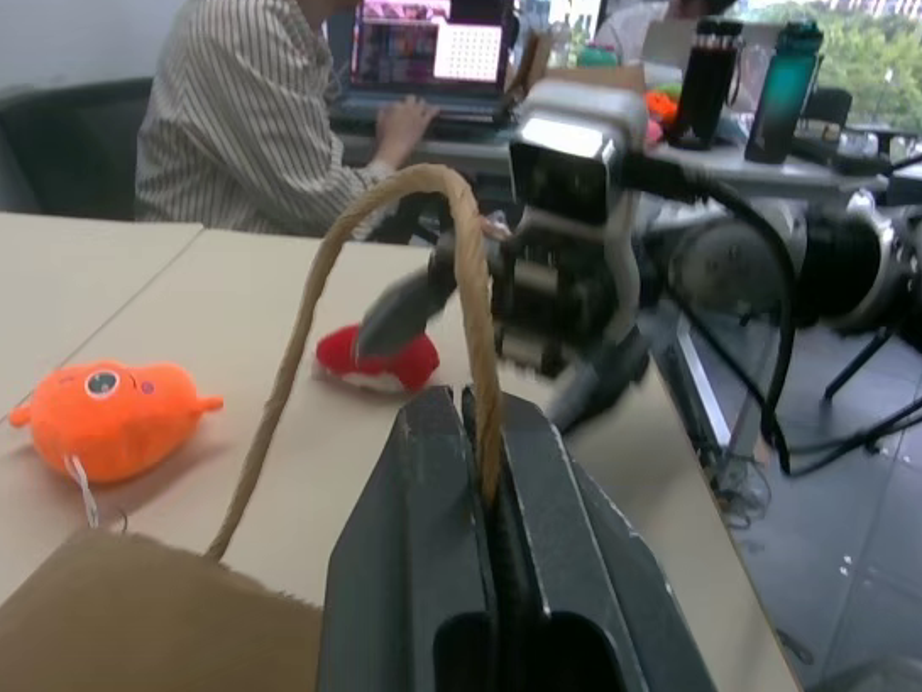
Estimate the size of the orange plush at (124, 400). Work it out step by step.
Physical size: about 8.1 cm
Opposite edges: (51, 464), (167, 364)
Size in the image = sqrt((167 - 51)^2 + (464 - 364)^2) = 153 px
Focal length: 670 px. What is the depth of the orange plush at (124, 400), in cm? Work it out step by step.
Distance = focal length * physical size / size in the image = 670 * 8.1 / 153 = 35.5 cm
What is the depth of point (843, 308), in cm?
34.2
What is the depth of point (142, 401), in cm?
36.1
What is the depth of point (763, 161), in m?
1.061
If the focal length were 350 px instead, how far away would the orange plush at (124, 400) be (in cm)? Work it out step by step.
Distance = focal length * physical size / size in the image = 350 * 8.1 / 153 = 18.5 cm
